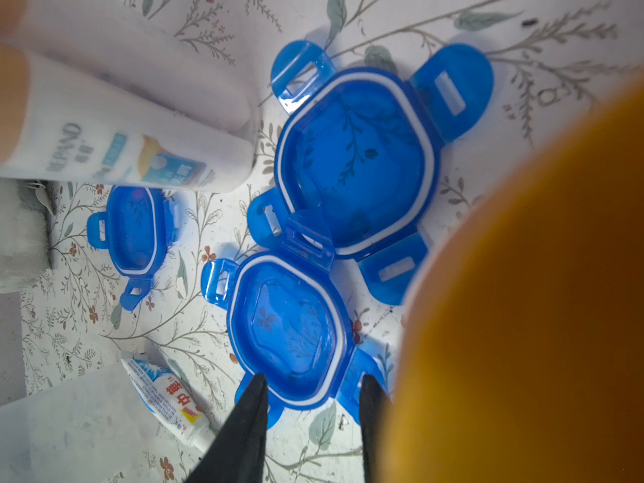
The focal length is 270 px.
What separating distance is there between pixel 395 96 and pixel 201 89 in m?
0.091

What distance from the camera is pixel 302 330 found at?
16.1 centimetres

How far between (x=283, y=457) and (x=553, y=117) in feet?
0.710

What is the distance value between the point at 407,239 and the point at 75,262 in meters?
0.366

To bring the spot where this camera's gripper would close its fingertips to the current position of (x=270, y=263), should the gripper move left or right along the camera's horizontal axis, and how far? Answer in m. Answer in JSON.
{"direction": "left", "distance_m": 0.028}

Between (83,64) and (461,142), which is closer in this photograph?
(83,64)

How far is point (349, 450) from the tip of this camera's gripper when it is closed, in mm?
83

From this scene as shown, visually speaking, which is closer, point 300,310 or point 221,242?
point 300,310

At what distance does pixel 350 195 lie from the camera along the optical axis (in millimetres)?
141

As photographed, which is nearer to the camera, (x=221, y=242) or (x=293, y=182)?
(x=293, y=182)

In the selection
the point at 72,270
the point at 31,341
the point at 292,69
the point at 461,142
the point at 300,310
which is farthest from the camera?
the point at 31,341

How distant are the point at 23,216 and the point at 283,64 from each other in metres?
0.367

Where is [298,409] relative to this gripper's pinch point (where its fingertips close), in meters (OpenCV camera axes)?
(-0.011, 0.041, 0.059)

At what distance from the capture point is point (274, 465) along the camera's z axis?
0.177 meters

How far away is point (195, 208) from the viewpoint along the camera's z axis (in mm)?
200

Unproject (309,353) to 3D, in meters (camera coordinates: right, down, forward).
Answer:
(-0.008, 0.061, 0.159)

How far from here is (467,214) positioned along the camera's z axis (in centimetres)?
11.8

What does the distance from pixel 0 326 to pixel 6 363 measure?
0.199ft

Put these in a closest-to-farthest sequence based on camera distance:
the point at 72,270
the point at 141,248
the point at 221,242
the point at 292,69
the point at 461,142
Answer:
the point at 461,142, the point at 292,69, the point at 221,242, the point at 141,248, the point at 72,270

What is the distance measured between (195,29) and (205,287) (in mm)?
172

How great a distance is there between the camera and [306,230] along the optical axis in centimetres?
14.3

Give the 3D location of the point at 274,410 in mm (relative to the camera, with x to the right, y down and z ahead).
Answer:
(-30, 98, 169)

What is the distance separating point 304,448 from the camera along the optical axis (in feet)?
0.544

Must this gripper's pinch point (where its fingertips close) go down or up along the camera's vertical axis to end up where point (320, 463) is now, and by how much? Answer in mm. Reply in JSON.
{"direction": "down", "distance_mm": 73}

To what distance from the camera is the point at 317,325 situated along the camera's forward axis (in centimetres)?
15.5

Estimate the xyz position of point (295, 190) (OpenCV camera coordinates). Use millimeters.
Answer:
(-15, -27, 151)

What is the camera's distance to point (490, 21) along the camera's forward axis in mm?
110
